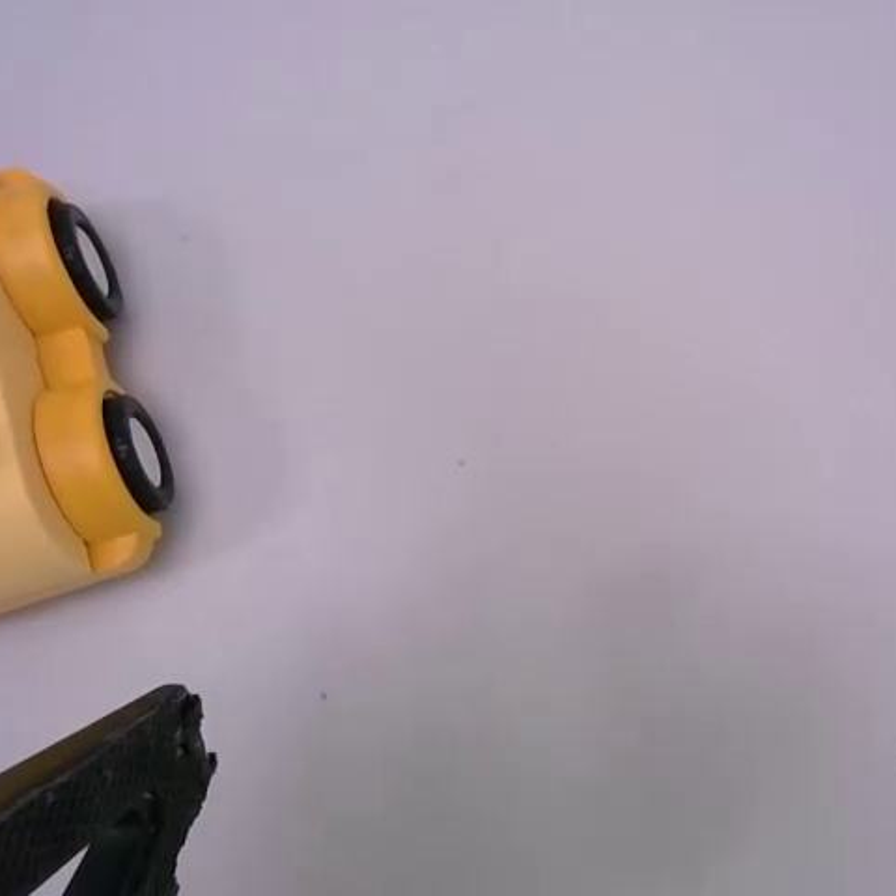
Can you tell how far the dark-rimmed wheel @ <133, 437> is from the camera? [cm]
~14.6 cm
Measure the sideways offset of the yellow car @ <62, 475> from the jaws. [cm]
left: 9.2 cm
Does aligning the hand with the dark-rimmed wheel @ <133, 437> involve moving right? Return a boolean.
false
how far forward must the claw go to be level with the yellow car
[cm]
~5.0 cm
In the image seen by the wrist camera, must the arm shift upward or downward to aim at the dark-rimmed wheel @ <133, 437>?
up
